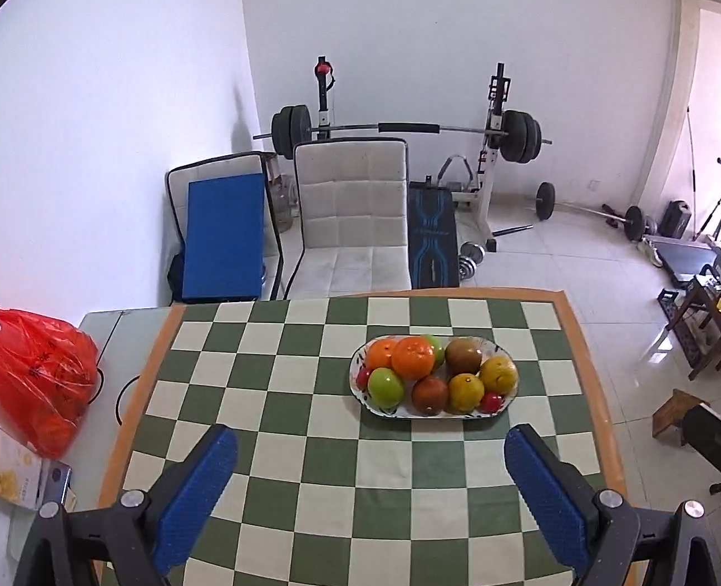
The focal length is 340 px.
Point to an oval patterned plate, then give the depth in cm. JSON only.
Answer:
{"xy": [359, 390], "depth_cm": 51.1}

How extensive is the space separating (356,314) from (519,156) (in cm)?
161.3

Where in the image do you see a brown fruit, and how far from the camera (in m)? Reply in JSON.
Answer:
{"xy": [463, 355], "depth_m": 0.504}

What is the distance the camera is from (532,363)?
0.55 meters

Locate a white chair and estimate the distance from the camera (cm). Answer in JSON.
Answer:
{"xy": [350, 218], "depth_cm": 125.2}

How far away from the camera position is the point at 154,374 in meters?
0.57

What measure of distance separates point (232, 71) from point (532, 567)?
2276mm

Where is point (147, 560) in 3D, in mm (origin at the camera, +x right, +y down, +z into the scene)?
(-45, 53, 43)

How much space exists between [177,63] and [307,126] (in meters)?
0.89

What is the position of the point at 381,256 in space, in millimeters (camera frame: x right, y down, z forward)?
(79, -135, 1266)

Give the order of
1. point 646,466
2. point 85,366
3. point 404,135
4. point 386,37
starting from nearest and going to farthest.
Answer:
point 85,366 < point 646,466 < point 386,37 < point 404,135

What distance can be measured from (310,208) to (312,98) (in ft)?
3.95

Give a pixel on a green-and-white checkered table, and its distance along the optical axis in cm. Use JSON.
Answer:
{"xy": [367, 485], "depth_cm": 42.2}

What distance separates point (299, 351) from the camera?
1.969 feet

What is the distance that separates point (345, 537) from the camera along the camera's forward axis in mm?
366

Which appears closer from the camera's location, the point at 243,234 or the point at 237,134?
the point at 243,234

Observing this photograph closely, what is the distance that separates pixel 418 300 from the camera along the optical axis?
678 mm

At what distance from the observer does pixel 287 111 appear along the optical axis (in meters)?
1.66

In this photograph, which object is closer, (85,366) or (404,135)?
(85,366)

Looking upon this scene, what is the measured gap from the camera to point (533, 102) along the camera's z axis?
6.026 ft

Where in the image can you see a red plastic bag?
(33, 368)

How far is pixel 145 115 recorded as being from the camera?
0.91 meters
